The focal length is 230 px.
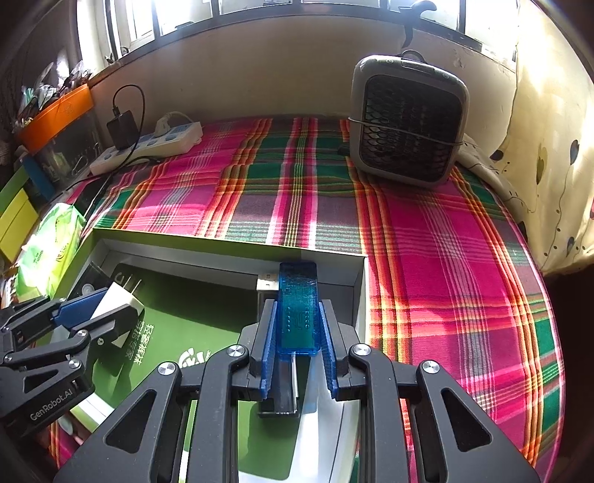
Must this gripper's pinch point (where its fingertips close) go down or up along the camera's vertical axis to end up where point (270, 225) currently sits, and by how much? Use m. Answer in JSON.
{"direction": "up", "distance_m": 0.057}

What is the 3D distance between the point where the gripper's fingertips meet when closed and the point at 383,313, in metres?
0.057

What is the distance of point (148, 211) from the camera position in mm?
215

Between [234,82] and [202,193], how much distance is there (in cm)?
25.7

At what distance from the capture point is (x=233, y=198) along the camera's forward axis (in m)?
0.216

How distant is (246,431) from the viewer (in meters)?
0.095

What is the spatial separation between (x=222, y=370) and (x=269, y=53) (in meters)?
0.420

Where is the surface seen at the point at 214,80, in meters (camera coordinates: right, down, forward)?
(-0.150, -0.310, 0.316)

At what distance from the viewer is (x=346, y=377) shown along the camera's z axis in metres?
0.067

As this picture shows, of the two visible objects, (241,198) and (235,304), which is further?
(241,198)

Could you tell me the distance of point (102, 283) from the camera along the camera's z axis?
0.463 feet

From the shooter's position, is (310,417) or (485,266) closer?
(310,417)

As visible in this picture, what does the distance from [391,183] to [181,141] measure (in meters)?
0.294

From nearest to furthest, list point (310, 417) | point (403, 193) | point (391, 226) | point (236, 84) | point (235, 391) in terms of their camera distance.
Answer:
point (235, 391) < point (310, 417) < point (391, 226) < point (403, 193) < point (236, 84)

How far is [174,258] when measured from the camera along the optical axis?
15.6cm

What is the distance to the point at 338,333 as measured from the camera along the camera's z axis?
3.45 inches

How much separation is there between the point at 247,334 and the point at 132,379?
10.8cm

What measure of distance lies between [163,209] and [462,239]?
30.4 centimetres

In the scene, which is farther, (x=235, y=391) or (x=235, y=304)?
(x=235, y=304)

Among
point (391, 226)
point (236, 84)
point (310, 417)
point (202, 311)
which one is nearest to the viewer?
point (310, 417)

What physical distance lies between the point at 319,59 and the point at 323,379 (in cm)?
41.3

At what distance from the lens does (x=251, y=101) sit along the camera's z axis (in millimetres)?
348

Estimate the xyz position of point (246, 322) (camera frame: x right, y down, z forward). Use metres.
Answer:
(-0.031, 0.046, 0.137)

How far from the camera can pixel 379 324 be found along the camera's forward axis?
0.134 meters

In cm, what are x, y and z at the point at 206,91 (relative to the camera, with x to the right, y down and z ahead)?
(-16.8, -29.8, 33.4)

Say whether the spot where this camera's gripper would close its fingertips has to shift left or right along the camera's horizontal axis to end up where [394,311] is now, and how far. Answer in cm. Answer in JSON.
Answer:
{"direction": "right", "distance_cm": 6.4}

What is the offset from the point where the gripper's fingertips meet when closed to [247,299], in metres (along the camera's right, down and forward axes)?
(-0.033, -0.003, 0.018)
